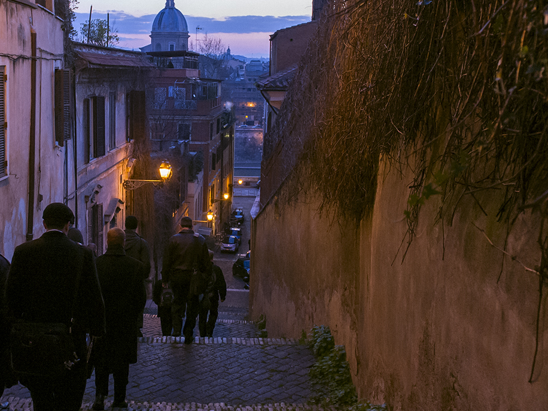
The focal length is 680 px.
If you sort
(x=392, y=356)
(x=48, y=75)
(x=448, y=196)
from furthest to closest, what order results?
(x=48, y=75), (x=392, y=356), (x=448, y=196)

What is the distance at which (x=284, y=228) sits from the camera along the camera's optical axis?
12.2 meters

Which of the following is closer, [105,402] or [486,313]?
[486,313]

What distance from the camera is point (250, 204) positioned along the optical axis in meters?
56.4

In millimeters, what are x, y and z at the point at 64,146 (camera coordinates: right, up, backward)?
(-4606, 1293, -14419)

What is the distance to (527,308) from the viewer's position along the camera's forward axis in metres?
2.27

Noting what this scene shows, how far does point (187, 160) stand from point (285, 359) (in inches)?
1033

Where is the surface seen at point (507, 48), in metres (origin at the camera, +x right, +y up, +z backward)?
(0.71, 0.49, -2.18)

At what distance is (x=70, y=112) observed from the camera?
1516cm

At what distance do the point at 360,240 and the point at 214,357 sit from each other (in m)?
2.47

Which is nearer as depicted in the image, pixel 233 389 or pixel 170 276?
pixel 233 389

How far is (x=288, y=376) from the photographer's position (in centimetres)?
682

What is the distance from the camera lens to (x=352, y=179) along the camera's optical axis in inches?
242

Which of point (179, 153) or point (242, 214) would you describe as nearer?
point (179, 153)

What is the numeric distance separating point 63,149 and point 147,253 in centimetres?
703

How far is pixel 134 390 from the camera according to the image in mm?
6638

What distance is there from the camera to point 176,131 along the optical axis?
3403 centimetres

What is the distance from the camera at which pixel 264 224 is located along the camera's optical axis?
50.7 ft

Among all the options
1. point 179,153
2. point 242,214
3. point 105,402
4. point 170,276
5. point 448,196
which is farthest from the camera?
point 242,214

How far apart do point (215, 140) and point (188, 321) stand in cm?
3467

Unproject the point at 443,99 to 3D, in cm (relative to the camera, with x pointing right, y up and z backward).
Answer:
(80, 51, -333)

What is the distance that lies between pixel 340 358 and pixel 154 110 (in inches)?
1088

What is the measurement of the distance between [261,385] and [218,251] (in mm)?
28572
